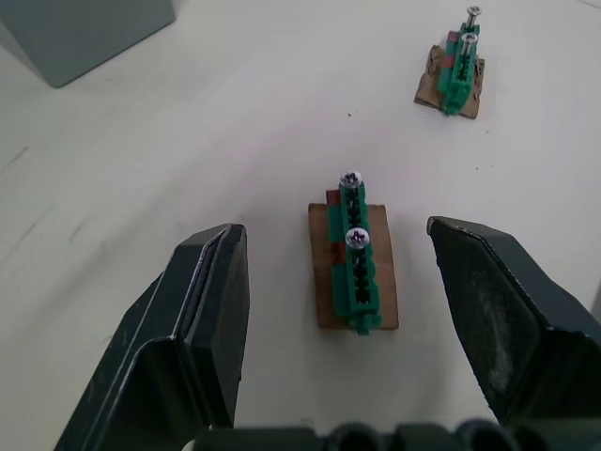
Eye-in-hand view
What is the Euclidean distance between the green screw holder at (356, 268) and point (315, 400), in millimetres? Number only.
36

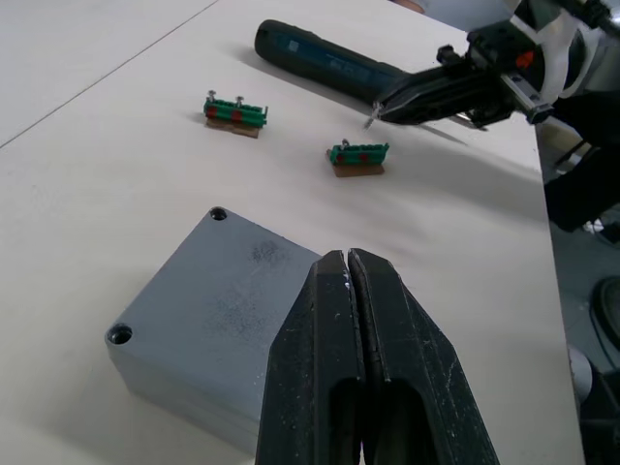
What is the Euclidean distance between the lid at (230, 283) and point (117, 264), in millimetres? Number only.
88

